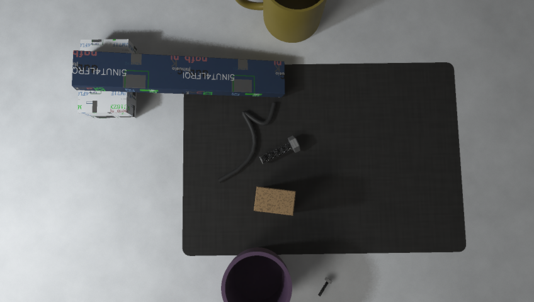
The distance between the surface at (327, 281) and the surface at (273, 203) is 13.0 centimeters.
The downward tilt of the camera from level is 84°.
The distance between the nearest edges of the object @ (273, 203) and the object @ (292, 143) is 3.0 centimeters.
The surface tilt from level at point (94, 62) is 11°.
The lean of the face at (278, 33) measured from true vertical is 0°.
